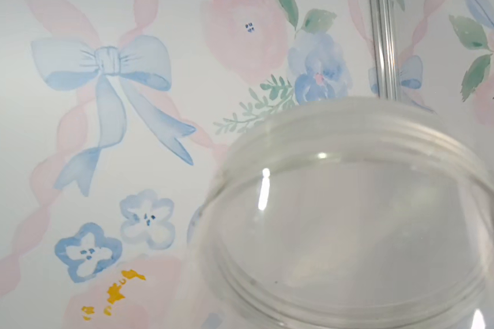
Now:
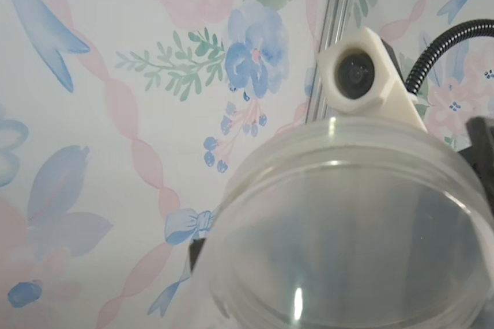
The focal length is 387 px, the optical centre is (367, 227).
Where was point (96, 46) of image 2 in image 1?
[199, 124]
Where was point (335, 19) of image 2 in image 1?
[380, 12]
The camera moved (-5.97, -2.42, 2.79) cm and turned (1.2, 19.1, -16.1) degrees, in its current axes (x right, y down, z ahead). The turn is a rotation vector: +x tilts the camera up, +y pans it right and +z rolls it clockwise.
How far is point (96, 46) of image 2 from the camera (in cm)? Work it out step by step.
Same point in image 1: (199, 124)
Lens distortion: small, but non-square pixels can throw off triangulation
Depth by eye ≈ 41.0 cm
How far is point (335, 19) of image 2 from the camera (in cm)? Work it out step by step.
Same point in image 1: (380, 12)
Lens distortion: small, but non-square pixels can throw off triangulation
Depth by eye ≈ 75.8 cm
